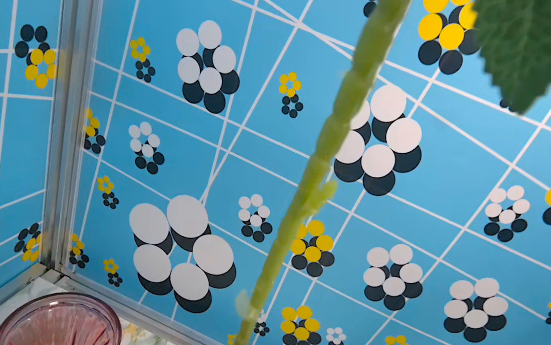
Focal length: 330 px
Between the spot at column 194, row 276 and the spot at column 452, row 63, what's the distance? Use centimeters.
52.0 cm.
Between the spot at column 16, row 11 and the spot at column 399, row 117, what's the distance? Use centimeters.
50.8 cm.
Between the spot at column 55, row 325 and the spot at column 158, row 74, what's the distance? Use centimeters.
35.4 cm.
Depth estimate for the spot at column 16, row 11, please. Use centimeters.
40.9 cm.
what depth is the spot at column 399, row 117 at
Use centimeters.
47.5 cm.
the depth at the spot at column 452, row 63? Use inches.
17.6 in.
